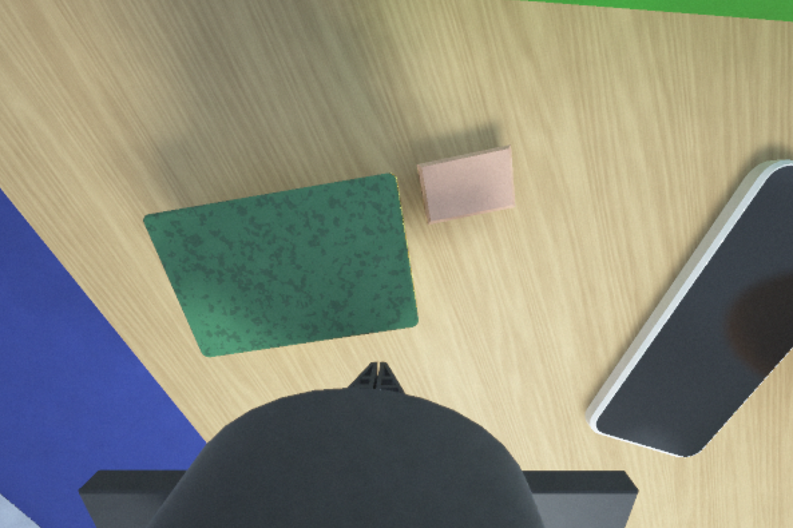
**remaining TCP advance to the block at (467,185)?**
1.7 cm

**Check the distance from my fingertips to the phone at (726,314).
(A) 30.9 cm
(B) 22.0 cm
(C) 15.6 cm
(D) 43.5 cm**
C

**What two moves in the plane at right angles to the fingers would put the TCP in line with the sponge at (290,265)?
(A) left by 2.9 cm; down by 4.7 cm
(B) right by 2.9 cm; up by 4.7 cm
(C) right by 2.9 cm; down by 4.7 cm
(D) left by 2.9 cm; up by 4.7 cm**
D

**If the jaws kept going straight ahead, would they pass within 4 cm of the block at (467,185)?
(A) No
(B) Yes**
A

